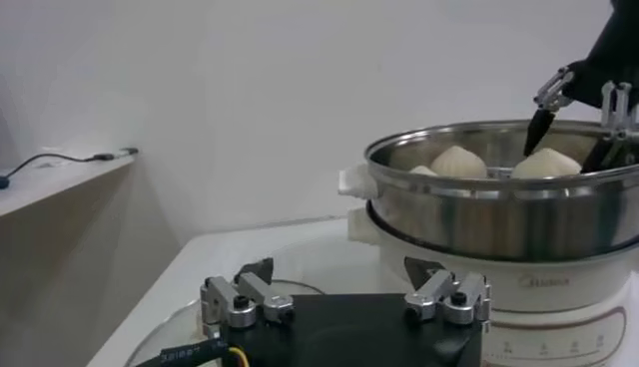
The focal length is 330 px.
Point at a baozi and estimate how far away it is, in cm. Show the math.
Location: (457, 162)
Edge pixels: (435, 160), (485, 163)
Apparent span = sqrt((485 - 435)**2 + (163 - 160)**2) = 50 px
Actual span ~ 6.7 cm
Depth = focal length * actual span / apparent span = 330 * 6.7 / 50 = 44.2 cm
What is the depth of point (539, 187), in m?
0.250
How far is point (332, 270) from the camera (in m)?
0.560
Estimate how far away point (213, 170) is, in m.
0.727
